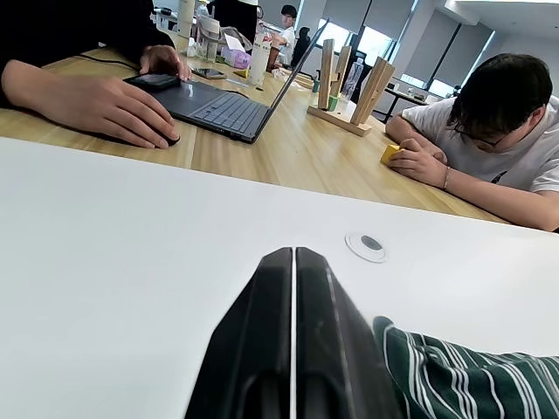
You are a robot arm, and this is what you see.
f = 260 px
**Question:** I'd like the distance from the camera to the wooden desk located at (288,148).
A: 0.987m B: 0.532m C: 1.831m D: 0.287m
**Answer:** B: 0.532m

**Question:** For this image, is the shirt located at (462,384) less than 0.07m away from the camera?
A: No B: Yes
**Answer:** A: No

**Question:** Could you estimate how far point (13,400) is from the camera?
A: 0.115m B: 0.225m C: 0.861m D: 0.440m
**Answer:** A: 0.115m

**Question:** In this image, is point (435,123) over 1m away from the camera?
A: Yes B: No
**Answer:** B: No

